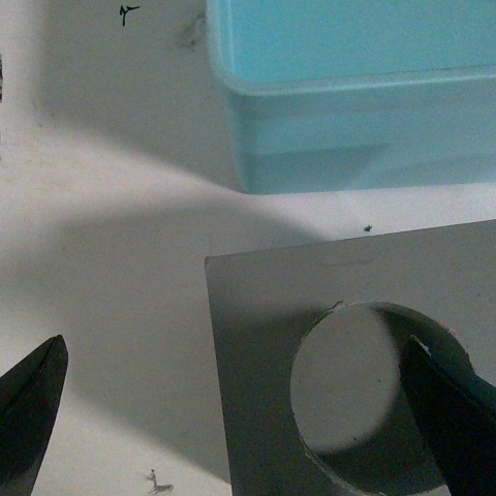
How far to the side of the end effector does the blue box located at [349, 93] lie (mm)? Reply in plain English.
The left/right displacement of the blue box located at [349, 93] relative to the tool tip is 35mm to the right.

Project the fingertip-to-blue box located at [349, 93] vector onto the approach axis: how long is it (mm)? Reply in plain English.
Counting only the direction the gripper points, the blue box located at [349, 93] is ahead of the jaw tips by 41mm.

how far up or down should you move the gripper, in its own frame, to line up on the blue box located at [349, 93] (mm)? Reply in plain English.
In gripper coordinates, the vertical correction needed to align with the blue box located at [349, 93] is 51mm up.

